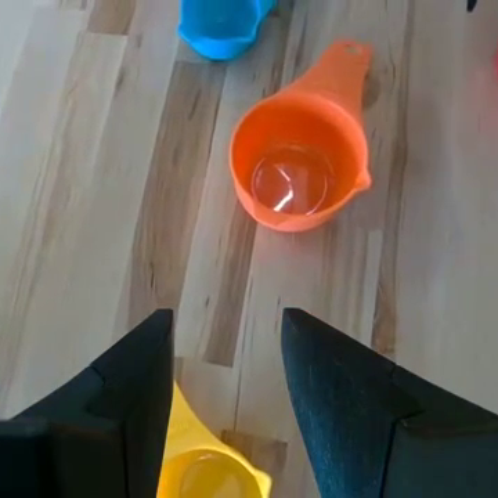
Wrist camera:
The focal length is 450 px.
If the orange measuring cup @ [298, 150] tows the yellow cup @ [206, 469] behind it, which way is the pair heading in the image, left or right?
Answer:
right
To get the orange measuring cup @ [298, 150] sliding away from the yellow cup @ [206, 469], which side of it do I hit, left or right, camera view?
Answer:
left
